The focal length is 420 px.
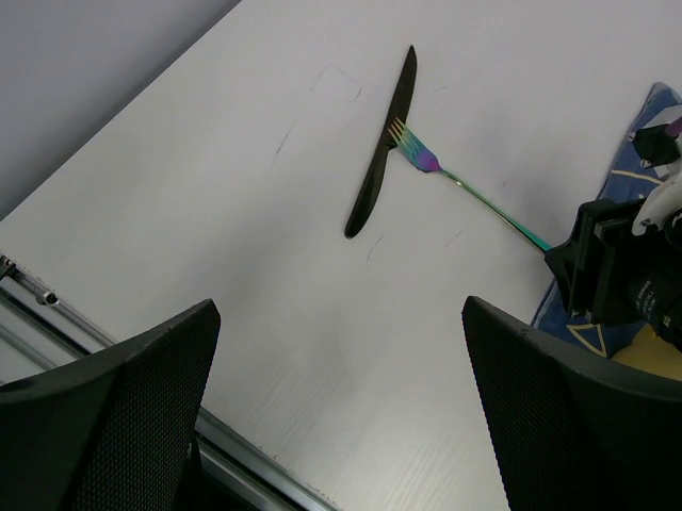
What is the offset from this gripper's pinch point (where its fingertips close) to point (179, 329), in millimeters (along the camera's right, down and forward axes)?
(-44, 2, -35)

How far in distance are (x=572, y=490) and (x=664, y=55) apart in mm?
592

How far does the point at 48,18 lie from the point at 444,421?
1.374 ft

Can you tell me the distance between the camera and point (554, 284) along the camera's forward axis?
0.390 meters

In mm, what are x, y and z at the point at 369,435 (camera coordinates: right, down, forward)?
(20, 143, 334)

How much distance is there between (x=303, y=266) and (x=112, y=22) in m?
0.248

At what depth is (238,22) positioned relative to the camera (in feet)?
1.312

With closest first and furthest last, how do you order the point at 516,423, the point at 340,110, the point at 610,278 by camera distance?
1. the point at 516,423
2. the point at 610,278
3. the point at 340,110

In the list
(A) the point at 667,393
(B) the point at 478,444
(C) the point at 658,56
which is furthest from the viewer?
(C) the point at 658,56

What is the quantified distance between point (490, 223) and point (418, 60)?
183 millimetres

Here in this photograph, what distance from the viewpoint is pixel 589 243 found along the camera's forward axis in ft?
0.949

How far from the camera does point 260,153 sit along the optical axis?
0.374 metres

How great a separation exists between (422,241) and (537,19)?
0.997 feet

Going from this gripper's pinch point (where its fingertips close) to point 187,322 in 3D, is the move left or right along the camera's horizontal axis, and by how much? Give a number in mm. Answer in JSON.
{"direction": "left", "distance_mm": 44}

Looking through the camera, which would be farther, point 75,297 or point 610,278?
point 75,297

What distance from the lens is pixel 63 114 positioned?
34.1 cm

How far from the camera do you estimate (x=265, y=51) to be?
398mm

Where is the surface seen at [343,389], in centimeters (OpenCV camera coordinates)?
(-0.1, 10.6, 34.0)

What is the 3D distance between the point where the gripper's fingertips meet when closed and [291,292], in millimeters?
206

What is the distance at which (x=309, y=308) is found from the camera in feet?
1.148

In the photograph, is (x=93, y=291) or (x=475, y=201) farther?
(x=475, y=201)

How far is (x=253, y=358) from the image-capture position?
334 mm

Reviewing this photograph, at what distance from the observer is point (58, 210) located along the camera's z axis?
0.335m

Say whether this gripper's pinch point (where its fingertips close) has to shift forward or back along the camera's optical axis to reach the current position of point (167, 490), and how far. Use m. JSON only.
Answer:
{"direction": "back", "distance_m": 0.042}

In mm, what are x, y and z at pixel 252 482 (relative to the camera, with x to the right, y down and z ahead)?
(-70, 170, 314)

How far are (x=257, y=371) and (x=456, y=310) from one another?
17.9 centimetres

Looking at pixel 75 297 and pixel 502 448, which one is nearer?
pixel 502 448
